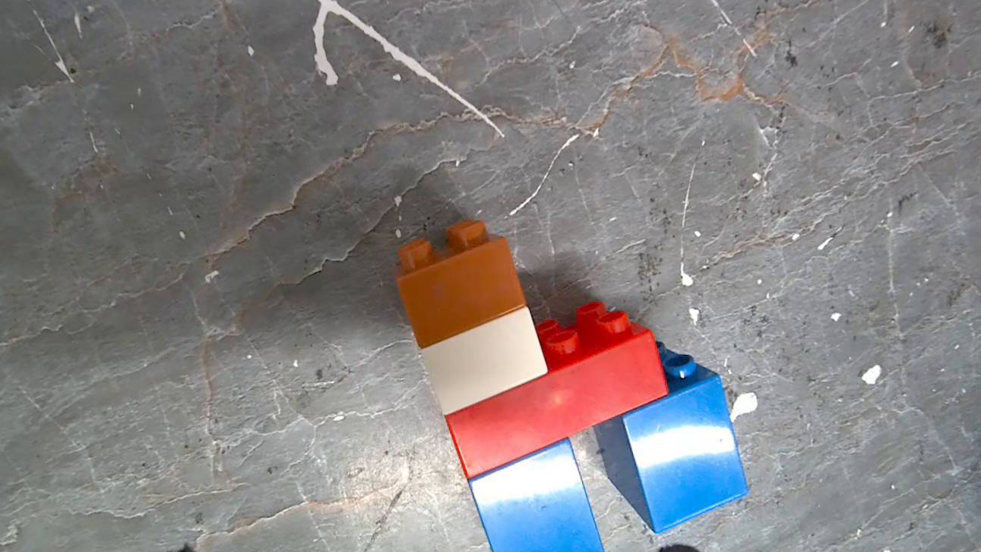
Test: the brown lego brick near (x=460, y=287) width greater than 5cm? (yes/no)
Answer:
No
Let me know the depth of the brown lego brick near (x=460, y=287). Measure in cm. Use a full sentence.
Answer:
In this image, the depth of the brown lego brick near (x=460, y=287) is roughly 13.6cm.
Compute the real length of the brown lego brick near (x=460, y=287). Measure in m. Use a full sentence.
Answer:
A ruler laid along the brown lego brick near (x=460, y=287) would read about 0.031m.
